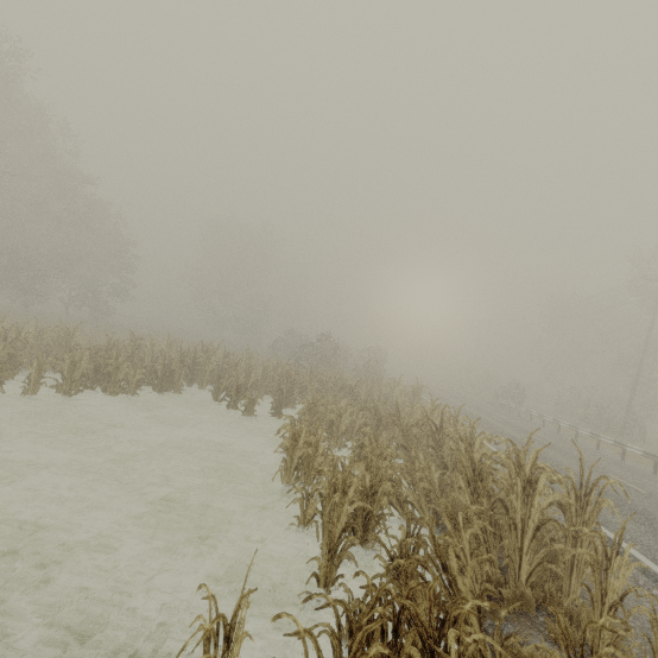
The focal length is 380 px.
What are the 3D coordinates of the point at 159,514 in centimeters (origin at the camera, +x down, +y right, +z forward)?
(335, -308, 697)

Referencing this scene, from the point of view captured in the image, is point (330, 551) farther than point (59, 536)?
No

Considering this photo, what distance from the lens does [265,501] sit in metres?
8.40

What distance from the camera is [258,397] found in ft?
44.0

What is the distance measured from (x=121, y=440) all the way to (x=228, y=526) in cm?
491

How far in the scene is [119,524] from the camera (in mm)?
6412

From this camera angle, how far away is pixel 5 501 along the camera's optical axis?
6.35 metres

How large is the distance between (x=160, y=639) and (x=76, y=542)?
91.2 inches

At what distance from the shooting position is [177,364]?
14515 mm

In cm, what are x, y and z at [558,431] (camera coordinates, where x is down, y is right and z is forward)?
(655, 1472, 2503)

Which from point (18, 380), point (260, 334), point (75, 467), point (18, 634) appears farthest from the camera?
point (260, 334)

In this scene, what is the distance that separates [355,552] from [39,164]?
33.8 meters

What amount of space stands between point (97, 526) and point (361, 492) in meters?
4.31

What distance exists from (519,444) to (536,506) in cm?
1240

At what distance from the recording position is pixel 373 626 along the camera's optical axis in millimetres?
2498

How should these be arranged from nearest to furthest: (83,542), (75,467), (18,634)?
1. (18,634)
2. (83,542)
3. (75,467)

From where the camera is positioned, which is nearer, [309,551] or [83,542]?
[83,542]

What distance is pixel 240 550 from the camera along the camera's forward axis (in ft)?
21.1

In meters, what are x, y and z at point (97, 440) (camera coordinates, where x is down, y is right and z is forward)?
(2.86, -6.00, 9.84)

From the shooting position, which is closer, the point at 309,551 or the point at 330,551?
the point at 330,551

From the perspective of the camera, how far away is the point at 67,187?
28651mm

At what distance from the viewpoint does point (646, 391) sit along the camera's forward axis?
32223mm
